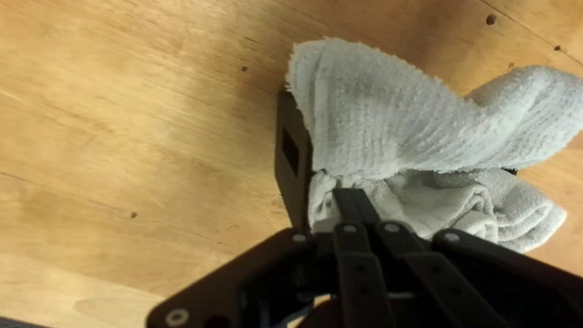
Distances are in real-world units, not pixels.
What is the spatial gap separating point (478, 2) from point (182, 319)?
35.4 cm

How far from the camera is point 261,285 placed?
0.101 meters

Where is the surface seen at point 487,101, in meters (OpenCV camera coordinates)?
(0.097, -0.031, 0.183)

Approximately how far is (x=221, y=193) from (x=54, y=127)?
0.152m

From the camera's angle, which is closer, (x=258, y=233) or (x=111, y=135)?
(x=111, y=135)

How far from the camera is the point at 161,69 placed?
0.299 metres

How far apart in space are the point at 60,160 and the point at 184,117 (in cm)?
11.2

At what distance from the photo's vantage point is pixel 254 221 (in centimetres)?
36.1

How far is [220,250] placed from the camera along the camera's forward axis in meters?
0.366

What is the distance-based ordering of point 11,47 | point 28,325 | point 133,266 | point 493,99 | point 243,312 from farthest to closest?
1. point 28,325
2. point 133,266
3. point 11,47
4. point 493,99
5. point 243,312

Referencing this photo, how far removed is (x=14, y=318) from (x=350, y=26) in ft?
1.388

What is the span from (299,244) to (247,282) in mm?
25

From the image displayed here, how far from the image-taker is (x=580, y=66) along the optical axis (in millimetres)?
361

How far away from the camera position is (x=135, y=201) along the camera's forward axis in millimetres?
334

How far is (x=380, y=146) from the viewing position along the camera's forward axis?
185 mm

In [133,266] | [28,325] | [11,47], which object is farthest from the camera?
[28,325]

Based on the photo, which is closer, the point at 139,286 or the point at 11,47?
the point at 11,47

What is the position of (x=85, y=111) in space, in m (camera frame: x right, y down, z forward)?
(-0.172, -0.044, 0.301)

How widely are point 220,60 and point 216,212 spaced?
0.142 metres

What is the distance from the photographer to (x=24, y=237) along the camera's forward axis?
0.328 m

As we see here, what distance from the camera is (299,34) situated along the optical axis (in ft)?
1.010

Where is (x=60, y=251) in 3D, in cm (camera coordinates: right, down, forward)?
(-21.8, 8.3, 33.8)

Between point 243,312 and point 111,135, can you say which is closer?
point 243,312
